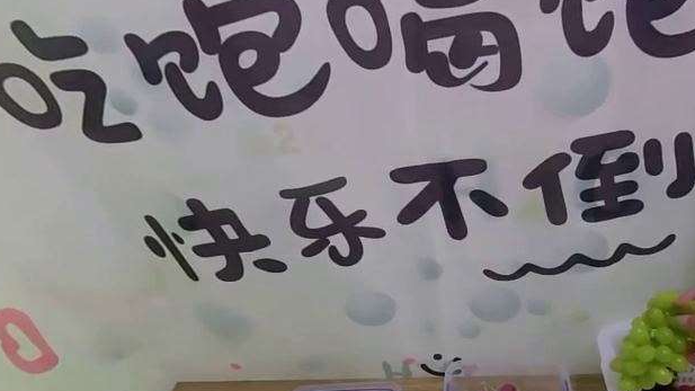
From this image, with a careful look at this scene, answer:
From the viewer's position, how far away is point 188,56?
1.571 ft

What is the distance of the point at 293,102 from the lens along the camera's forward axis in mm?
494

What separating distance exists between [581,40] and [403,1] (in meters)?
0.14

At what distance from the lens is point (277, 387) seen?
2.412ft

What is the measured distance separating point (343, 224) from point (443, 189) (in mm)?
110

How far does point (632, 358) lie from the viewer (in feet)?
1.45

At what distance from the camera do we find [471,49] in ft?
1.47

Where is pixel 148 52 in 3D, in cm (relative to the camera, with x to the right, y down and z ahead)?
(-14.9, -11.8, 48.2)

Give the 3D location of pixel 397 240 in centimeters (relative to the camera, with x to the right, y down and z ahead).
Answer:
(5.3, 5.3, 57.0)

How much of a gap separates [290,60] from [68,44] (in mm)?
168

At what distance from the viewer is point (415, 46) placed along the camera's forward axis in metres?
0.46

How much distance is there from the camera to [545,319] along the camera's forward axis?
1.931 ft

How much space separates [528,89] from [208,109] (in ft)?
0.88

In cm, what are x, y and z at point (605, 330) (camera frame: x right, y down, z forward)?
(29.3, 16.7, 55.8)

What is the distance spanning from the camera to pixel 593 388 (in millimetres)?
599

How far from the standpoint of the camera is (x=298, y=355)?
699mm
